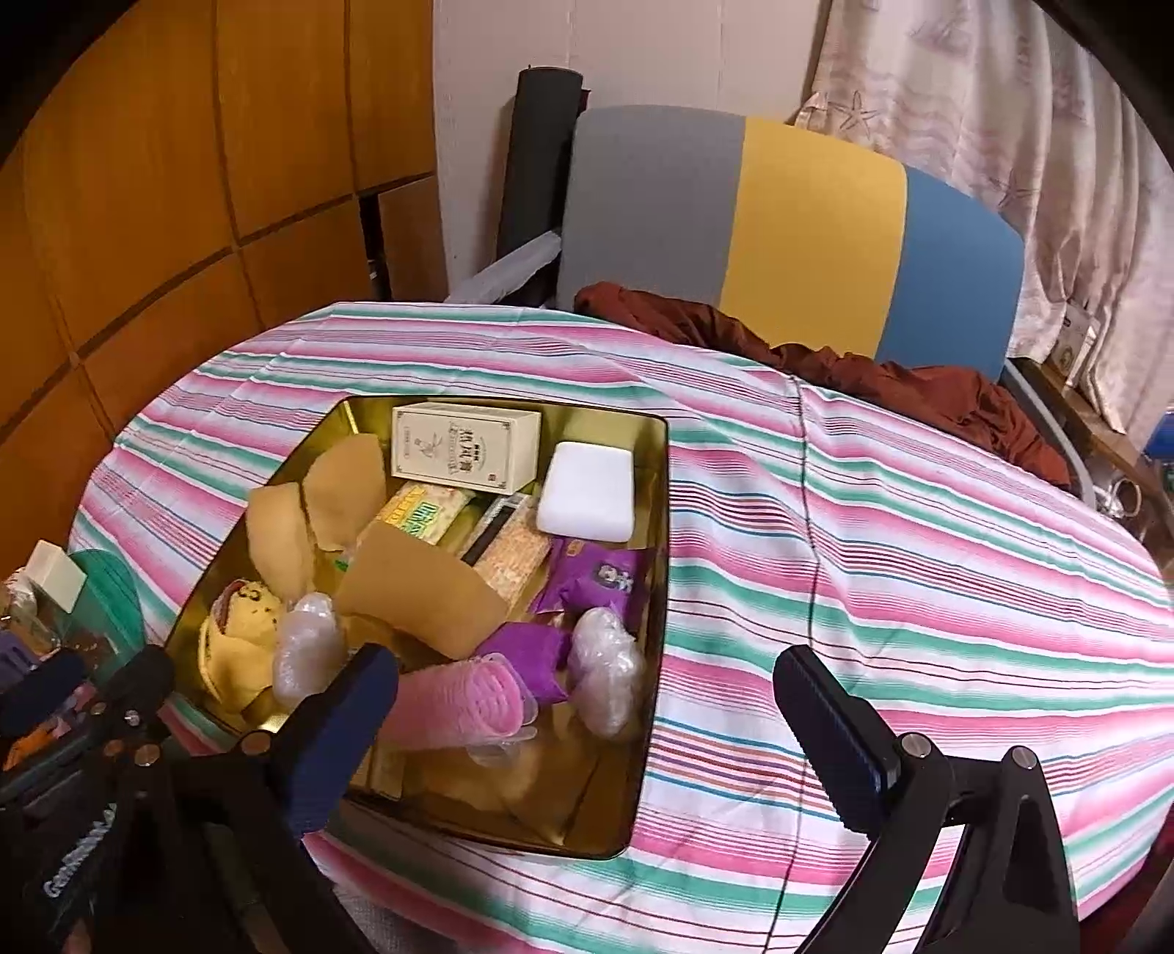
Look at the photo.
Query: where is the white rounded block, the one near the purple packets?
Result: it's in the gold tin, next to the cream printed box.
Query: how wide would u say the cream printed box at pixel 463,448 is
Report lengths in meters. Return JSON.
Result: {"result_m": 0.055}
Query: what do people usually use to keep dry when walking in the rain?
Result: an umbrella or raincoat
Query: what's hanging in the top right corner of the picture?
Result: a pale patterned curtain
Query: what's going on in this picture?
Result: a two-fingered gripper is held over a table with a striped cloth and a gold tin full of assorted small items, with a chair behind it.
